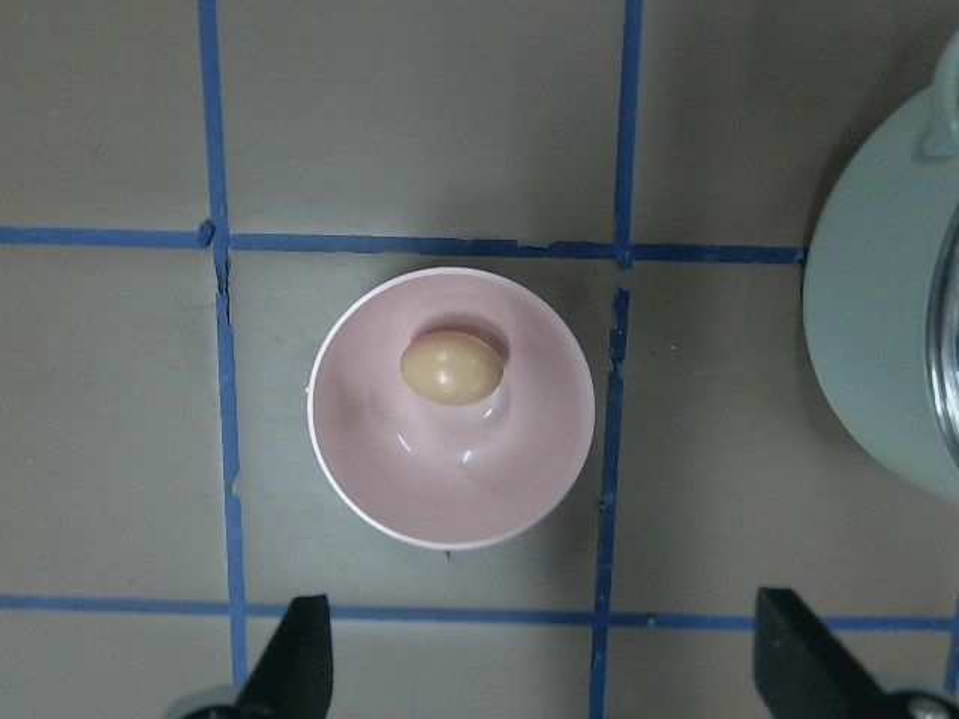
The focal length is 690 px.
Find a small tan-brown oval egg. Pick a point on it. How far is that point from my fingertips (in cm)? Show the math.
Where the fingertips would meet: pixel (537, 610), depth ≈ 16.0 cm
Small tan-brown oval egg: pixel (451, 367), depth ≈ 38.3 cm
Ahead = object depth - fingertip depth = 38.3 - 16.0 = 22.3 cm
Right of the fingertips ≈ -3.1 cm
Down from the fingertips ≈ -5.3 cm
Distance = sqrt(ahead^2 + right^2 + down^2) = sqrt(22.3^2 + (-3.1)^2 + (-5.3)^2) = 23.1 cm
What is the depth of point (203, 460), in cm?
43.4
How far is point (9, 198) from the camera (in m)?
0.402
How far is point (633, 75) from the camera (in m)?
0.391
